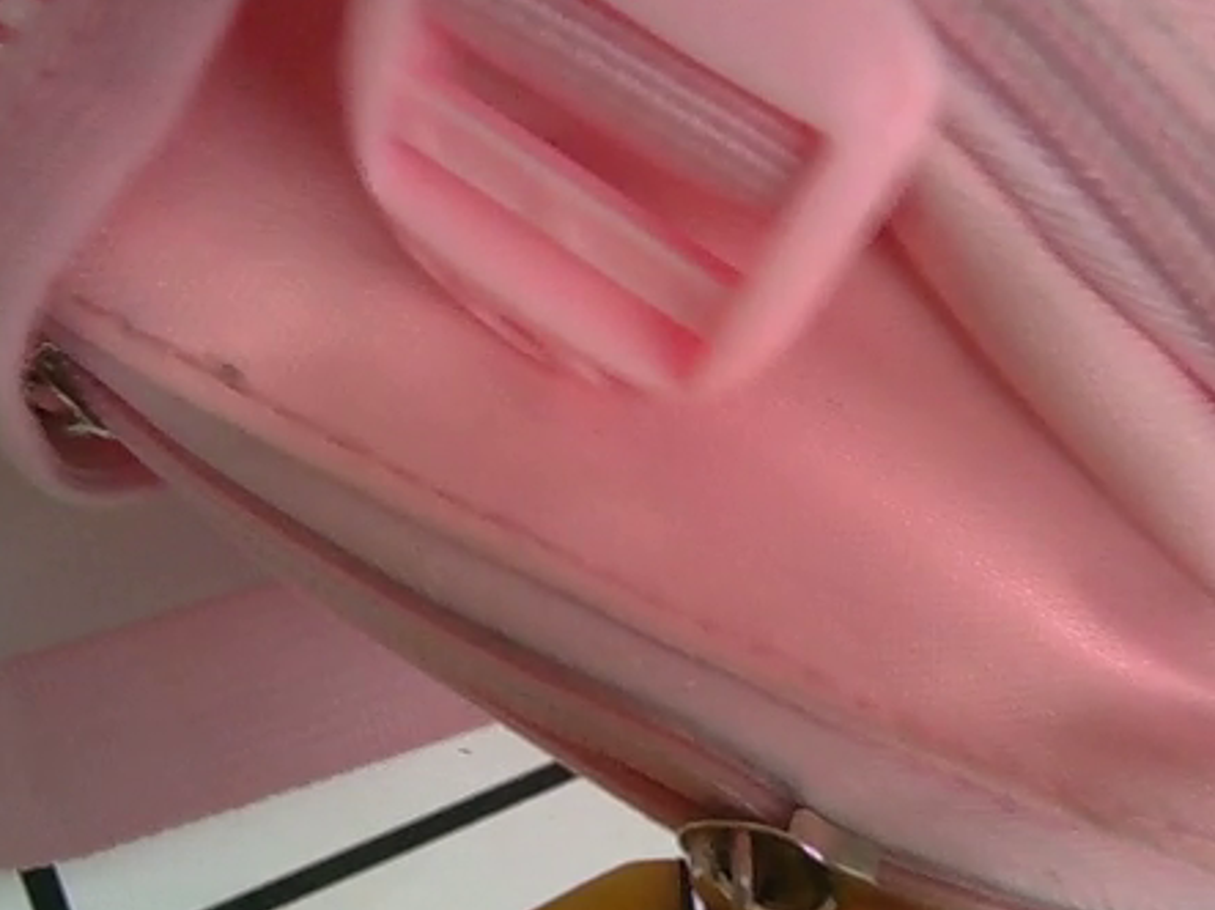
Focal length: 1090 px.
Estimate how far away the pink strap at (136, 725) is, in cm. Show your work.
Real size ≈ 2.8 cm
Edges: (118, 630), (157, 829)
Apparent size = sqrt((157 - 118)^2 + (829 - 630)^2) = 203 px
Distance from the camera = focal length * real size / apparent size = 1090 * 2.8 / 203 = 15.0 cm
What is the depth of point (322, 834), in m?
0.155
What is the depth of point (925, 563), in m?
0.065
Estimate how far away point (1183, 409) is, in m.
0.061
